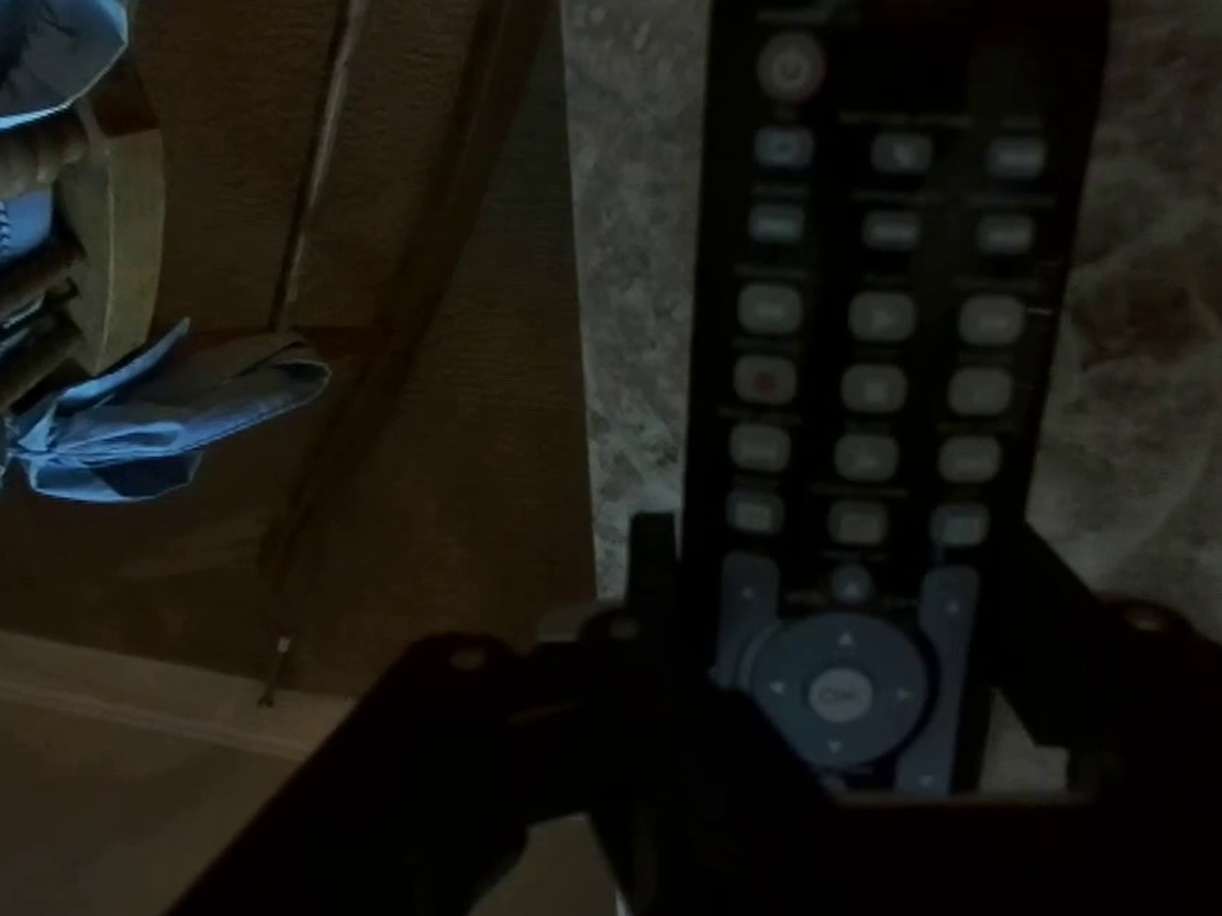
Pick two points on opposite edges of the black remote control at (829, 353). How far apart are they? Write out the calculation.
Actual size ~ 4.6 cm
Edges: (693, 342), (1049, 372)
Apparent size = sqrt((1049 - 693)**2 + (372 - 342)**2) = 357 px
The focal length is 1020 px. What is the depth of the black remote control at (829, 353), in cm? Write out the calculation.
Depth = focal length * actual size / apparent size = 1020 * 4.6 / 357 = 13.1 cm
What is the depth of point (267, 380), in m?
0.615
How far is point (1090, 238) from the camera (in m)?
0.183
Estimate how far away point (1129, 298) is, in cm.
18.4
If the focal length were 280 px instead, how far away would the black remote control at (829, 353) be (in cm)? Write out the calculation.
Depth = focal length * actual size / apparent size = 280 * 4.6 / 357 = 3.6 cm
